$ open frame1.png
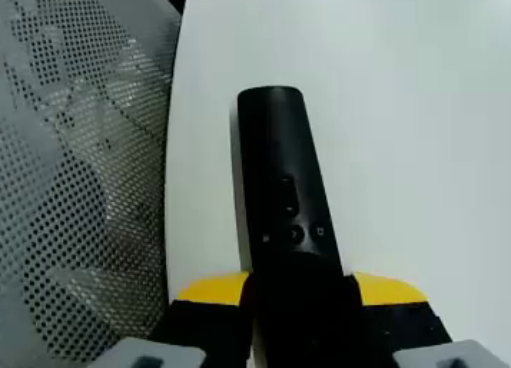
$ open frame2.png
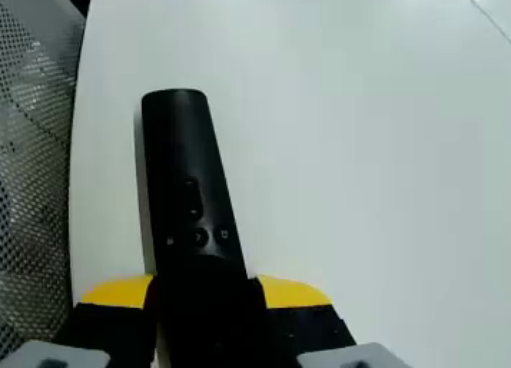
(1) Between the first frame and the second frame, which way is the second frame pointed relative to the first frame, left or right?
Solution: right
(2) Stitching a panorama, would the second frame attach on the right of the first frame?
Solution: yes
